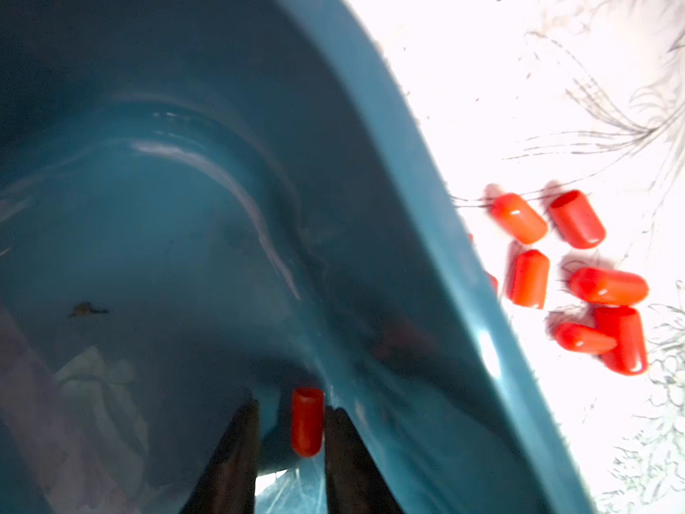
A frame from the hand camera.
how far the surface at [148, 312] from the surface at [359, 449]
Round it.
6 cm.
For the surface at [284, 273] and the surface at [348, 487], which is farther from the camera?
The surface at [284, 273].
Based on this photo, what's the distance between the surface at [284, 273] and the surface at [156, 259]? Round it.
4 cm.
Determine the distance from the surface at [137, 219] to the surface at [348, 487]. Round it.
8 cm.
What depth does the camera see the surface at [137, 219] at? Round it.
8 cm.
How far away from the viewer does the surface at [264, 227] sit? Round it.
9 cm.
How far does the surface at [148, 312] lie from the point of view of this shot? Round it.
8 cm.
